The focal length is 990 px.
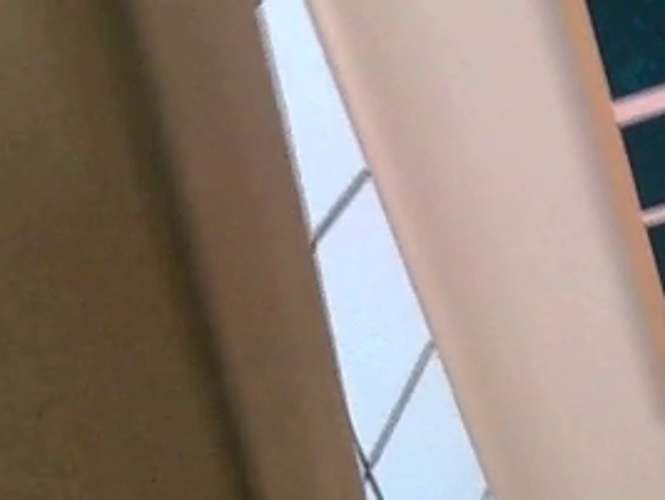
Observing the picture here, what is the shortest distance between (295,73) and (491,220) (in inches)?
5.38

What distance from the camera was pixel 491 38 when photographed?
17.80 inches

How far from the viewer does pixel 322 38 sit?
45.8 centimetres

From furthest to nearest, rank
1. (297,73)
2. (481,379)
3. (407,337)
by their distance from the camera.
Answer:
(481,379), (407,337), (297,73)

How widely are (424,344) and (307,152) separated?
0.431 feet

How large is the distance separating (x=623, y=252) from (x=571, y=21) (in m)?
0.119

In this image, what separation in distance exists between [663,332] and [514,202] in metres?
0.101

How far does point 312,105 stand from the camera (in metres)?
0.434

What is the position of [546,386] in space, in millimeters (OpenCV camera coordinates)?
(117, 75, 539)

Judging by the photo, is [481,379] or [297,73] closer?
[297,73]

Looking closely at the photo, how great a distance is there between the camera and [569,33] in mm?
438

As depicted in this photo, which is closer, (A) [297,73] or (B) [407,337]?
(A) [297,73]

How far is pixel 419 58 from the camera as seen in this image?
0.468 meters

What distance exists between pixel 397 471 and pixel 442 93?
18.0cm

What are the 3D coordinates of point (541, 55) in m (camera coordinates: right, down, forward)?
(0.096, -0.089, 0.448)

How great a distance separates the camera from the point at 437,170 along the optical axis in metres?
0.495

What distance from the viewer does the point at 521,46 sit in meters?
0.448

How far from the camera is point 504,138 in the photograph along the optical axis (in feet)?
1.559

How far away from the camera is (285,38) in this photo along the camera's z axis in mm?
420

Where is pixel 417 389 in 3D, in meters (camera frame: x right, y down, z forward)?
(0.042, 0.068, 0.486)

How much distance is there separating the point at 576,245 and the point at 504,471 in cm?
15.1

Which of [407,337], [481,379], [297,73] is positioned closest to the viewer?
[297,73]
